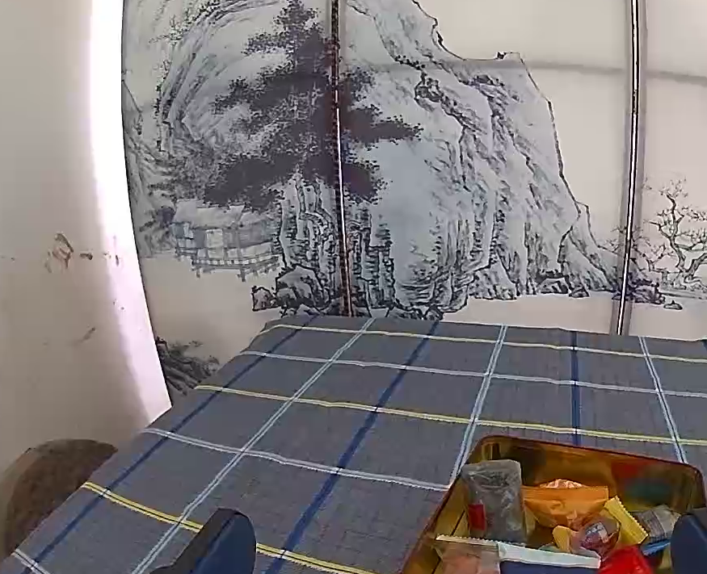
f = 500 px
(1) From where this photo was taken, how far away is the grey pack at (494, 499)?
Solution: 29.3 centimetres
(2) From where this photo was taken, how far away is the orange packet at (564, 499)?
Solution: 30.2 centimetres
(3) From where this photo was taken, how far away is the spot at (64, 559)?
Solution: 32.2 centimetres
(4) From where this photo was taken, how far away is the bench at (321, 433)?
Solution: 48.1 centimetres
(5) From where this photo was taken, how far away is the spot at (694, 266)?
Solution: 70.0 centimetres
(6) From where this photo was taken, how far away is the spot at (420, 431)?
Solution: 46.7 centimetres
